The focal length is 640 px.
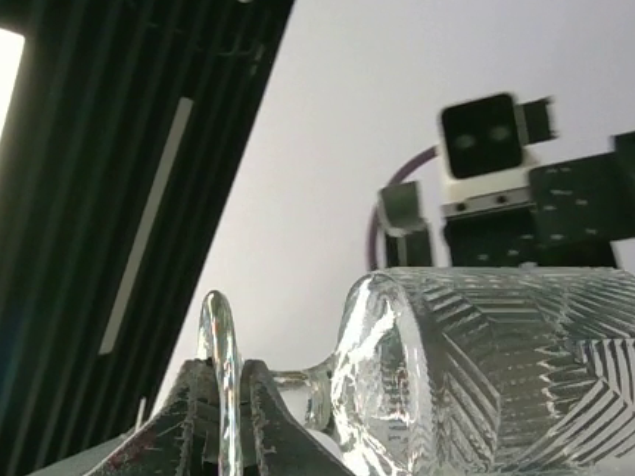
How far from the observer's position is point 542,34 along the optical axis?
0.770 m

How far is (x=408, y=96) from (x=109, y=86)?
154.3 centimetres

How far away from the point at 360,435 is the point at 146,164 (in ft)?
7.754

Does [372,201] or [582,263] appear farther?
[372,201]

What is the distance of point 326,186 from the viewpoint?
872mm

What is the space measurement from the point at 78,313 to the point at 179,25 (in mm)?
1128

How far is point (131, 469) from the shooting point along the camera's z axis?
0.077 metres

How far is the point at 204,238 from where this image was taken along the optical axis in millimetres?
2916

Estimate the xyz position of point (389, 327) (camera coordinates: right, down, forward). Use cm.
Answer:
(1.7, 2.2, 15.7)

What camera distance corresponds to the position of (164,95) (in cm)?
234.5

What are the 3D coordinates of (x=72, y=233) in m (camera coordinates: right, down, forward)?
(-0.869, -0.016, 2.186)

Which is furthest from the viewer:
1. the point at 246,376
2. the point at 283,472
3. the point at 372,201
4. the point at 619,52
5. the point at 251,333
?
the point at 251,333

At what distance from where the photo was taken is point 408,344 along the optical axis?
152 mm

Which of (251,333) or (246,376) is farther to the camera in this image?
(251,333)

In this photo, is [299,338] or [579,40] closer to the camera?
[579,40]

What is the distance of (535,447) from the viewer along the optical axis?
14.7 centimetres

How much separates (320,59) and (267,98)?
0.298 ft

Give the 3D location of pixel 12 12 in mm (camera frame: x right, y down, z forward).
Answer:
(-834, -616, 1692)

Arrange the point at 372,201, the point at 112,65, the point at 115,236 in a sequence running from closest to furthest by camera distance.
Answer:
the point at 372,201 → the point at 112,65 → the point at 115,236

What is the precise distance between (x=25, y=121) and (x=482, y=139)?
5.909ft

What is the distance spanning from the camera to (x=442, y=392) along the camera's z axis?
0.146 meters

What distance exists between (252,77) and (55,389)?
1547 millimetres

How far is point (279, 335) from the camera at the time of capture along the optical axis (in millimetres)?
899
